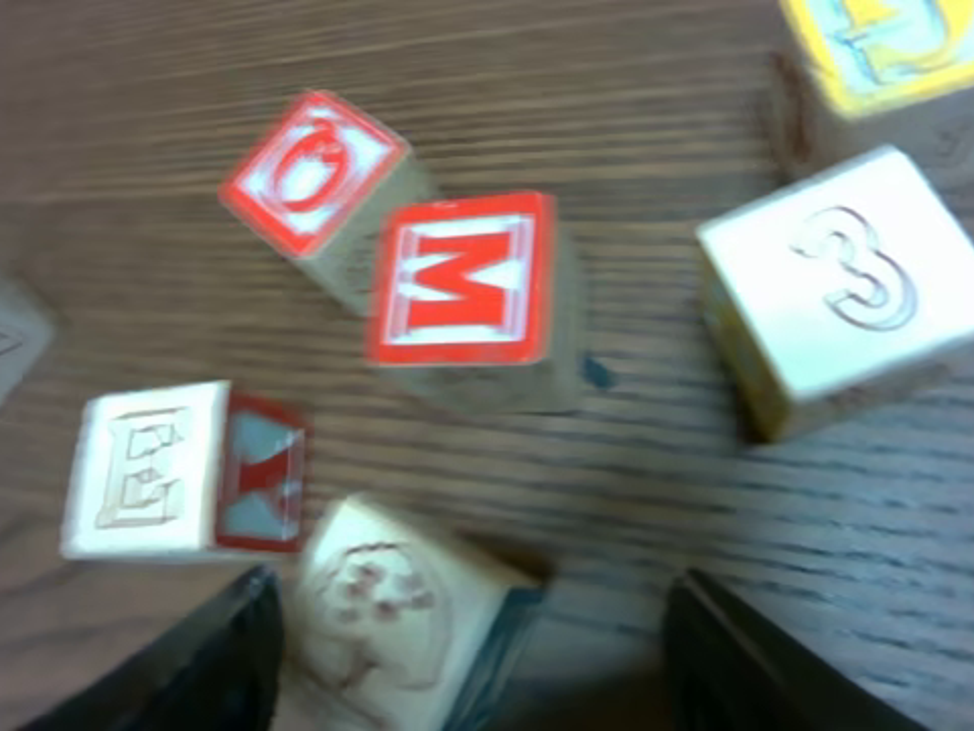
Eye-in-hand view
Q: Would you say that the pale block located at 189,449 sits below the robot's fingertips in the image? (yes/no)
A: No.
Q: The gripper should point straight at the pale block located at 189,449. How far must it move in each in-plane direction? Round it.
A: Move the gripper 5cm to the left and 1cm up.
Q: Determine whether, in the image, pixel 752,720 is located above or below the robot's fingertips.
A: Pixel 752,720 appears below the robot's fingertips in the image.
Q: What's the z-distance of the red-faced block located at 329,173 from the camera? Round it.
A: 13cm from the camera.
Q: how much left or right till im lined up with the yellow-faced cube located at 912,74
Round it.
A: Close to 7cm to the right.
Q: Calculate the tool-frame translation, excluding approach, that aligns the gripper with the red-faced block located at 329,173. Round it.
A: The in-plane displacement from the gripper axis to the red-faced block located at 329,173 amounts to 3cm to the left and 5cm up.
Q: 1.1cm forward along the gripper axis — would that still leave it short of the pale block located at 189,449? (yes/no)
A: Yes.
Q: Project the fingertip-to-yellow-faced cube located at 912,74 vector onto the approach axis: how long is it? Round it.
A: Approx. 3cm.
